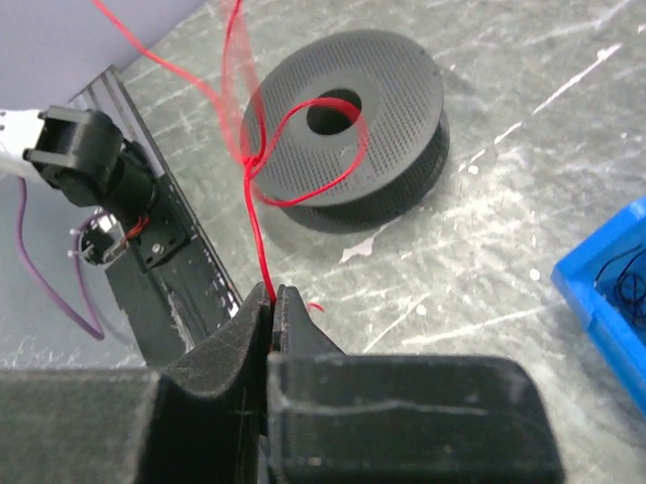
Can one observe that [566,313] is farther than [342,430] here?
Yes

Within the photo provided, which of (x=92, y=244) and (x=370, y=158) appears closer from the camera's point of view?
(x=370, y=158)

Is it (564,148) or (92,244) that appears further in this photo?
(92,244)

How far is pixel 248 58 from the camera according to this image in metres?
0.585

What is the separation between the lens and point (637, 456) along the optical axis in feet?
0.992

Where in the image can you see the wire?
[255,224]

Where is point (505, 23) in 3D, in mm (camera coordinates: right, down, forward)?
(191, -230, 469)

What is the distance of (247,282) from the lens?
45.2cm

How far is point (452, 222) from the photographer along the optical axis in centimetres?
40.5

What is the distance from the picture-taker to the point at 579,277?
0.301 m

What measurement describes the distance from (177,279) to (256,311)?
15.71 inches

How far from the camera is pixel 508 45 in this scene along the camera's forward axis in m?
0.458

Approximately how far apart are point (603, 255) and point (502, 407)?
0.989 ft

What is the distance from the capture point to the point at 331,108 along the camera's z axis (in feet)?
1.443

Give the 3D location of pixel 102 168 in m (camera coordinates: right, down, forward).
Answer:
(-0.222, -0.073, 0.425)

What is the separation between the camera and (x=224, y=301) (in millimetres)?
453

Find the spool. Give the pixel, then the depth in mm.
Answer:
[364,111], 403 mm

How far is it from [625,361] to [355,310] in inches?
7.85

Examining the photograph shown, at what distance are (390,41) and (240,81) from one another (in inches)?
9.07
